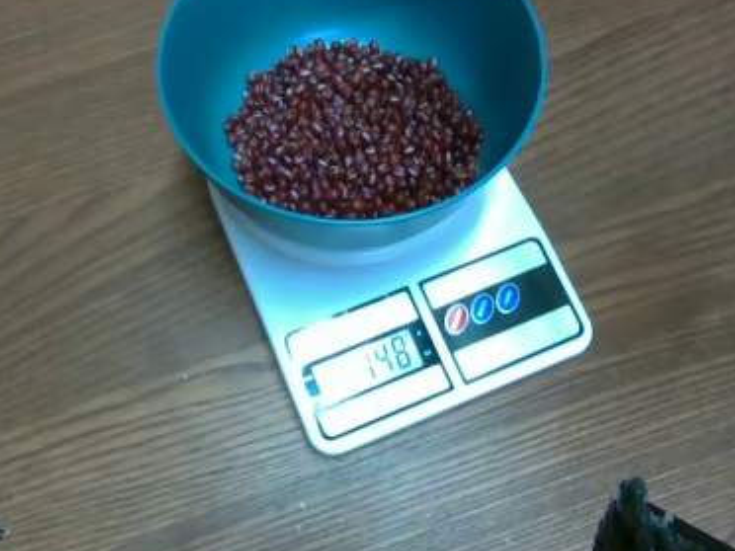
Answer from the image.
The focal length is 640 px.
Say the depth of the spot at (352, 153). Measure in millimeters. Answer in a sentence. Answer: The distance between the lens and the spot at (352, 153) is 313 millimeters.
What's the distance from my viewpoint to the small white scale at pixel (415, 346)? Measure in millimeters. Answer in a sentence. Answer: The camera is separated from the small white scale at pixel (415, 346) by 320 millimeters.
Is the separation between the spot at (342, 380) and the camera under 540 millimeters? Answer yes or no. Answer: yes
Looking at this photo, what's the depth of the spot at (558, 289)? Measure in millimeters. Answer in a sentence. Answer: The spot at (558, 289) appears at a camera distance of 336 millimeters.
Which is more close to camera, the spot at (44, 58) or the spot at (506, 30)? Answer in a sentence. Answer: Depth-wise, of the spot at (44, 58) and the spot at (506, 30), the nearer is the spot at (506, 30).
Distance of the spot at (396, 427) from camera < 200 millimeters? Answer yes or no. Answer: no
